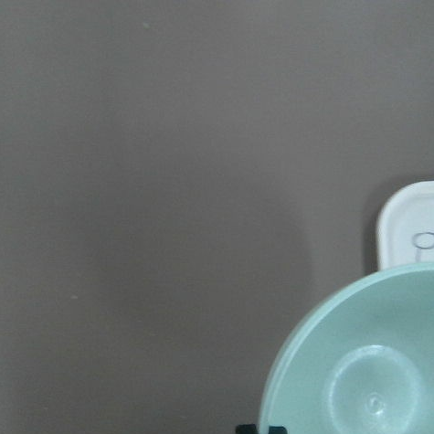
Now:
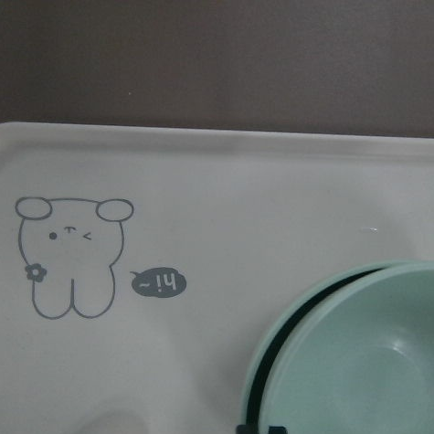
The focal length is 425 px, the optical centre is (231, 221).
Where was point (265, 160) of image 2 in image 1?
out of view
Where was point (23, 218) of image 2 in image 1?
[419, 248]
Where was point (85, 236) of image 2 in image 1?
out of view
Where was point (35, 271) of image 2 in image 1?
hidden
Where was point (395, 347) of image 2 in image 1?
out of view
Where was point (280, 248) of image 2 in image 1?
out of view
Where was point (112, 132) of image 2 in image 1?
out of view
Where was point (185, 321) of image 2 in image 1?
out of view
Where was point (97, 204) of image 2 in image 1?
out of view
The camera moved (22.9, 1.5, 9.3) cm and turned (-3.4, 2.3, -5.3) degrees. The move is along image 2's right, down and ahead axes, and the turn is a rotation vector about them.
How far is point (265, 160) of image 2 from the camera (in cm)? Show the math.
In image 1: out of view, so can't triangulate
Depth: about 22.9 cm
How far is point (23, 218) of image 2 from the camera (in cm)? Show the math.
In image 1: (419, 248)
Lens distortion: small
With the camera's turn undone = (419, 248) rotated by (3.4, -2.3, 5.3) degrees = (396, 239)
Disparity in x = 396 - 23 = 373 px
Pixels from centre = 396 - 231 = 165 px
Depth = (focal length * move right - pixels from centre * move ahead) / disparity = (425 * 22.9 - 165 * 9.3) / 373 = (9732.5 - 1534.5) / 373 = 8198 / 373 = 22.0 cm
